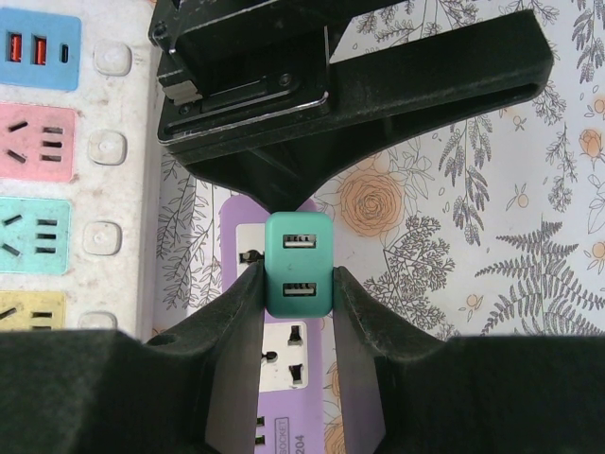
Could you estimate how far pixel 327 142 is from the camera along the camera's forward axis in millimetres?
128

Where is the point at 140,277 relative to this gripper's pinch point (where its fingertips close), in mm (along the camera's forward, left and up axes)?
(26, 76, -6)

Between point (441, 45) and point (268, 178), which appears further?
point (268, 178)

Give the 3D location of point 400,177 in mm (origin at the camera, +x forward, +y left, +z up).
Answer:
(228, -59, 30)

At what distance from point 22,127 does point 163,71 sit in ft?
0.374

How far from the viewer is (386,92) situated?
3.60 inches

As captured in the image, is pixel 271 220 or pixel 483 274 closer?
pixel 271 220

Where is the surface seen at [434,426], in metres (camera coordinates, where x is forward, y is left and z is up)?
(0.039, -0.014, -0.021)

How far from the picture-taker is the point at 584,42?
9.84 inches

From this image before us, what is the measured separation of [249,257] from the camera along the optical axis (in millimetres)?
180

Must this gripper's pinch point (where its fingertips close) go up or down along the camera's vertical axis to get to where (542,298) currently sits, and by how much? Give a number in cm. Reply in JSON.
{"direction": "down", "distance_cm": 2.9}

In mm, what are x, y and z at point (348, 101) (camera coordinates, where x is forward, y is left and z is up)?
(94, -11, 31)

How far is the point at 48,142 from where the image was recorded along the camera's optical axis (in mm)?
167

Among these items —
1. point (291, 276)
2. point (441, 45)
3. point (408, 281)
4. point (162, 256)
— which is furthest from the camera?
point (408, 281)

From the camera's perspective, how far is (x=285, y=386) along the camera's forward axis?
185 mm

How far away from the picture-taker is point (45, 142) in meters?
0.167

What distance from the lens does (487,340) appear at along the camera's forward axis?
0.034 metres

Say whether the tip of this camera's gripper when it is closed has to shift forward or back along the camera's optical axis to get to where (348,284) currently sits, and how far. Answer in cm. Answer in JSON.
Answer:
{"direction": "back", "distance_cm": 3.1}

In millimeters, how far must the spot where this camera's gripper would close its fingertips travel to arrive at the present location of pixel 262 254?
37

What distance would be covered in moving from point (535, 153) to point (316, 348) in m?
0.191

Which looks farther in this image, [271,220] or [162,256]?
[162,256]

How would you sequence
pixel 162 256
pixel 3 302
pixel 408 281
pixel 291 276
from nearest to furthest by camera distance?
pixel 291 276
pixel 3 302
pixel 162 256
pixel 408 281

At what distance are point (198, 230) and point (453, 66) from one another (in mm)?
158

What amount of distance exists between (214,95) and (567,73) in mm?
257

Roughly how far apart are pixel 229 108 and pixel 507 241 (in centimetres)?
21.1

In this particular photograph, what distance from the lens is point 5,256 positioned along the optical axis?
164mm

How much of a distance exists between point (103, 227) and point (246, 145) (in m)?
0.104
